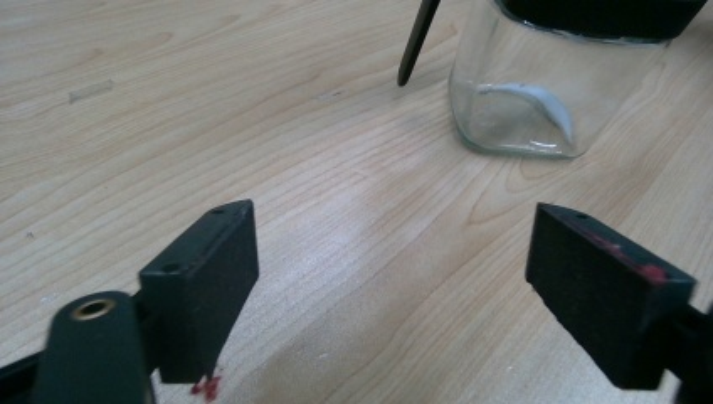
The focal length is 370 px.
1. When you look at this picture and think about how far things are from the camera, which would you say is nearer, point (167, 369) or point (285, 44)?
Point (167, 369)
2. When you look at this picture and think about how far things are from the camera, which would you say is nearer, point (634, 100) or point (195, 204)?
Point (195, 204)
3. When you look at this picture and think about how far things are from the camera, which would you say is nearer, point (74, 159) or point (269, 73)?
Point (74, 159)
4. How far away does point (128, 154) sit from the point where this was shot?
~0.165 m
